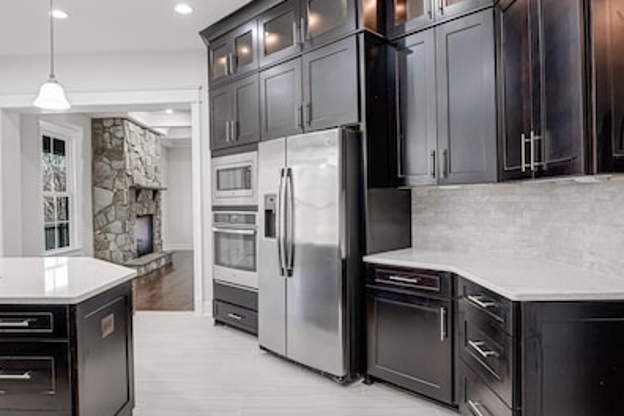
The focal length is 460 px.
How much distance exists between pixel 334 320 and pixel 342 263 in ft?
1.30

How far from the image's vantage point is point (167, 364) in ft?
11.4

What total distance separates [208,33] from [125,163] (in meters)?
3.80

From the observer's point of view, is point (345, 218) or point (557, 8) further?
point (345, 218)

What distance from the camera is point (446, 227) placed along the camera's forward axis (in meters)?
3.38

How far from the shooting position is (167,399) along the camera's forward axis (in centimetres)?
289

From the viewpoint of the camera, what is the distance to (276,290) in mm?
3555

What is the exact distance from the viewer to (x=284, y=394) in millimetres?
2988

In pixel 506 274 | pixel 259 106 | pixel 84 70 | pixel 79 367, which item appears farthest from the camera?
pixel 84 70

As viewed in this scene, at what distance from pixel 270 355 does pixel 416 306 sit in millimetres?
1452

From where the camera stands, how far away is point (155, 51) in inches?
189

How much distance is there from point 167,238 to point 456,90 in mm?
9608

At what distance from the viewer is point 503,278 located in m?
2.29

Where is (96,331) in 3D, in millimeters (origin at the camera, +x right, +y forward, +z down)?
(-1024, 2108, 587)

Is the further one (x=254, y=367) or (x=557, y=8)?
(x=254, y=367)

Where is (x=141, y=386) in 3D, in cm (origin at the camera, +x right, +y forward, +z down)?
(-119, 309, 123)

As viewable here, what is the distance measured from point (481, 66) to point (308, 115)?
1240 mm

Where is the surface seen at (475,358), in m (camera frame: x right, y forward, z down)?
(0.84, 2.42, 0.78)

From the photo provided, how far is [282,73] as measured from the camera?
3.65 m

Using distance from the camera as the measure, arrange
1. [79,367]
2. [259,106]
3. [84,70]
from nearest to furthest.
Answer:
[79,367] → [259,106] → [84,70]

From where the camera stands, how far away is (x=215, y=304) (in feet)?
14.9

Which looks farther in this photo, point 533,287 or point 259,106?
point 259,106

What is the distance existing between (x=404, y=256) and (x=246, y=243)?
1570 mm
